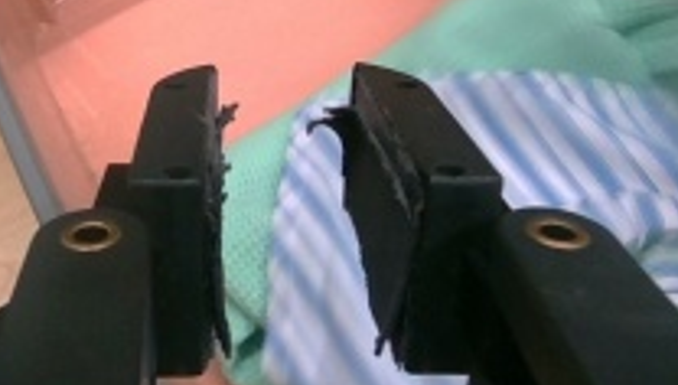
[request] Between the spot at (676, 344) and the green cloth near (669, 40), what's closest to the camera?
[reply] I'd say the spot at (676, 344).
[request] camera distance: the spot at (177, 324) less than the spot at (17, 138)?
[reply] Yes
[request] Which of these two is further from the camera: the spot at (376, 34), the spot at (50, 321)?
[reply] The spot at (376, 34), by depth.
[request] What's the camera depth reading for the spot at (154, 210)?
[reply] Estimated at 0.079 metres.
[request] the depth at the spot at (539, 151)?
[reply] It's 0.218 metres away.
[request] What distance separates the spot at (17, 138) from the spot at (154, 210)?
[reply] Around 0.087 metres.
